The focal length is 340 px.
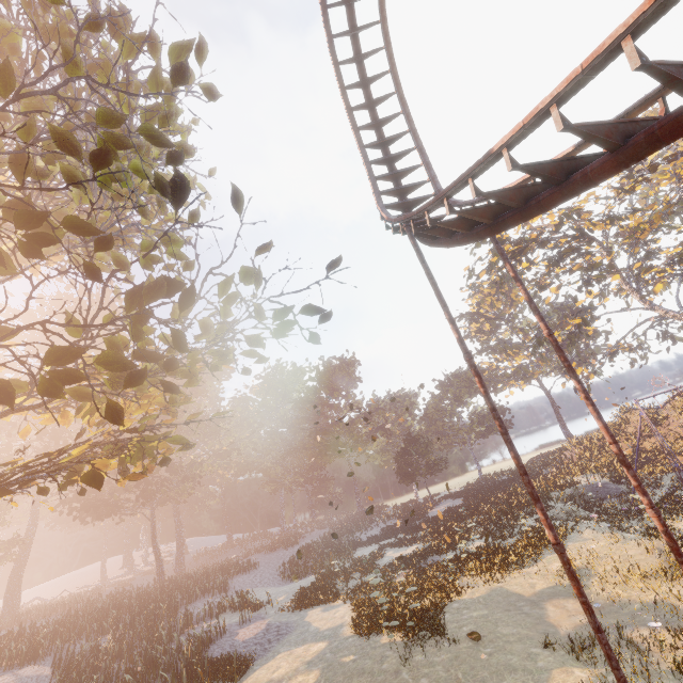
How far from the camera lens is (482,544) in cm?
2041

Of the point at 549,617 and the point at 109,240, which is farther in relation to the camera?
the point at 549,617

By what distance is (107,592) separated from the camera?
48.7 meters

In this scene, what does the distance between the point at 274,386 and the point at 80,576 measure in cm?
5967

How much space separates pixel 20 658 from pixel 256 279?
29.7 metres

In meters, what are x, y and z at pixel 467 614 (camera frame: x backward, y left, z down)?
(-13.59, -5.03, 10.85)

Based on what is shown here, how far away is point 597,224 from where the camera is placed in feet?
101

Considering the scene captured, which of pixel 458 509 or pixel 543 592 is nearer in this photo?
pixel 543 592

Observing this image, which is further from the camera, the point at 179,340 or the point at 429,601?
the point at 429,601

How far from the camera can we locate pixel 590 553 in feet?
49.6

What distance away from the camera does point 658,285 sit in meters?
30.3

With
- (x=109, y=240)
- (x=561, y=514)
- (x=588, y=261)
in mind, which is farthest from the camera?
(x=588, y=261)

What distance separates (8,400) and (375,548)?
3201 centimetres

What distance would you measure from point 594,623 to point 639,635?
6530 millimetres

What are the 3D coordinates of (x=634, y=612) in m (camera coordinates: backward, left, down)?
(-11.30, -9.69, 8.95)

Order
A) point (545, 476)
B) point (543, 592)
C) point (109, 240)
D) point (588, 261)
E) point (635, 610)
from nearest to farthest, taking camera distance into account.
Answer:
point (109, 240) → point (635, 610) → point (543, 592) → point (588, 261) → point (545, 476)

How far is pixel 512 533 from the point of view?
70.0 feet

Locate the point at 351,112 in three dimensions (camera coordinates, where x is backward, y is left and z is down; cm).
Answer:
(-1354, -40, -908)

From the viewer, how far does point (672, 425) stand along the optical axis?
32.0 metres

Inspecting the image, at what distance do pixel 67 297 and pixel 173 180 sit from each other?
53.8 m

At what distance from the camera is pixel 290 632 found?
17391 millimetres

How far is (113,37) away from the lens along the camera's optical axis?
24.6ft

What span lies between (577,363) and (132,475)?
220 ft
